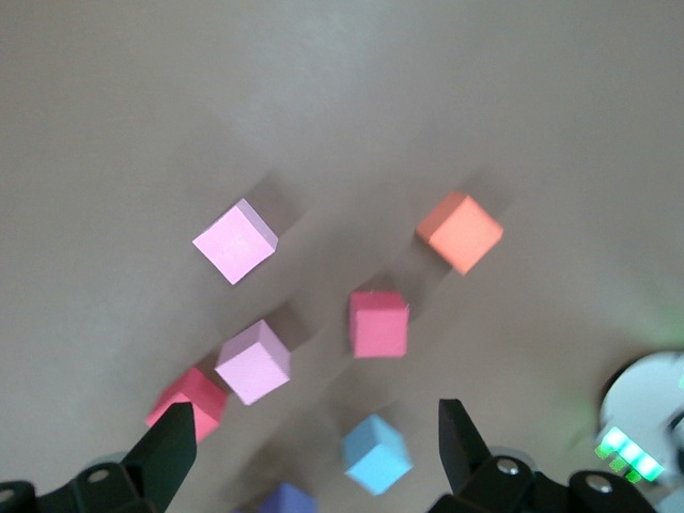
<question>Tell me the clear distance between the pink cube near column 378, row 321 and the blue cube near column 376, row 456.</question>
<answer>around 4.6 inches</answer>
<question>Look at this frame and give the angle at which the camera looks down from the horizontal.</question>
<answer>around 73°</answer>
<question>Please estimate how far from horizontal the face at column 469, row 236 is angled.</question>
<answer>around 1°</answer>
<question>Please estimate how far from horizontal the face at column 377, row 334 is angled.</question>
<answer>around 2°</answer>
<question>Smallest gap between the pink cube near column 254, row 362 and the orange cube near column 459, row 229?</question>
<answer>around 8.2 inches</answer>
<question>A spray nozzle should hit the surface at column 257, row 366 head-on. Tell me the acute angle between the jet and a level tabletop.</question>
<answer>around 89°</answer>
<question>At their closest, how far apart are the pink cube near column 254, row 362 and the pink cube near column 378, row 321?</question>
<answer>around 3.1 inches</answer>
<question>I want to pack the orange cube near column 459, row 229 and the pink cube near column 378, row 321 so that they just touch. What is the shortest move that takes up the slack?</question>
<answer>around 2.6 inches</answer>
